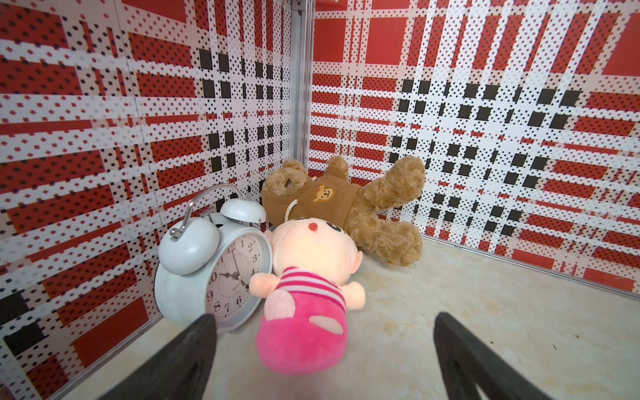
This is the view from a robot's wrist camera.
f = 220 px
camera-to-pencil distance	no pencil in this image
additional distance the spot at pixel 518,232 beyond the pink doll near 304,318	26cm
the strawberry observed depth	not visible
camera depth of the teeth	teeth not found
